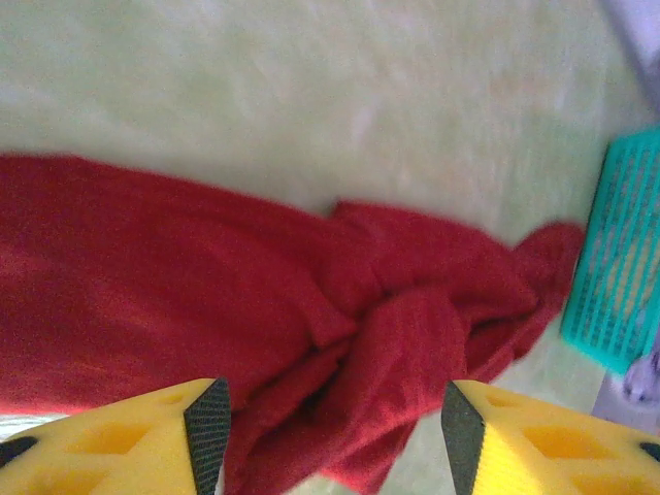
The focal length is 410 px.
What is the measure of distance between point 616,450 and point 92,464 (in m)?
0.078

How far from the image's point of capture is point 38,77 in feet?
0.535

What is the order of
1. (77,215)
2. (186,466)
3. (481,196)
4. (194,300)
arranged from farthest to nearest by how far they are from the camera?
(481,196)
(194,300)
(77,215)
(186,466)

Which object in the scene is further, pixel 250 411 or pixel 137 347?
pixel 250 411

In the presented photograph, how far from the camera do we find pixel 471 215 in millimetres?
368

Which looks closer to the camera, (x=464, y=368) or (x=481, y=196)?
(x=464, y=368)

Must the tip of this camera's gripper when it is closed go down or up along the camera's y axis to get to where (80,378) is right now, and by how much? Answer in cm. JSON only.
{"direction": "down", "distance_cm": 2.6}

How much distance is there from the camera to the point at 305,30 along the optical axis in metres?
0.231

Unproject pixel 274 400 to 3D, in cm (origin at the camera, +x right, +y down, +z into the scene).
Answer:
(-3.0, 8.2, 21.7)

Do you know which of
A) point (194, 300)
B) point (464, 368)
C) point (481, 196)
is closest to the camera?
point (194, 300)

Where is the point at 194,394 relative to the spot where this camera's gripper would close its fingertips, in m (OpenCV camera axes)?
(-0.028, -0.001, -0.015)

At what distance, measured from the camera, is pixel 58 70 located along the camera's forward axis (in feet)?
0.546

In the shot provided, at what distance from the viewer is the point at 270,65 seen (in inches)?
8.75

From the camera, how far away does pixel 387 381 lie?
0.825 ft

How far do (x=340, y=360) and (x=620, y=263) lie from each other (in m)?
0.431

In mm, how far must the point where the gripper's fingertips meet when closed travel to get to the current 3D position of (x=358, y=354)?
143

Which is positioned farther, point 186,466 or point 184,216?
point 184,216

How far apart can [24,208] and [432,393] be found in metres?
0.255

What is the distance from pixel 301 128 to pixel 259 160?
0.034m

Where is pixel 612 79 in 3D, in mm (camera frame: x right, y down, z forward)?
(346, -205, 492)

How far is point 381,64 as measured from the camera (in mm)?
270

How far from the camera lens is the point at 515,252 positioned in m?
0.412

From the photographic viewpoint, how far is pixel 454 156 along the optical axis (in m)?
0.336

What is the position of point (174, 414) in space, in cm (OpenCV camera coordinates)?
(-2.8, 3.0, 7.2)

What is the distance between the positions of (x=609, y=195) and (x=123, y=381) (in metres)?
0.570

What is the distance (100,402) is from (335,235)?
0.142m

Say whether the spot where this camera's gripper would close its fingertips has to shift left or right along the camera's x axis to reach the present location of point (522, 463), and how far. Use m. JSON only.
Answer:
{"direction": "right", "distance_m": 0.027}
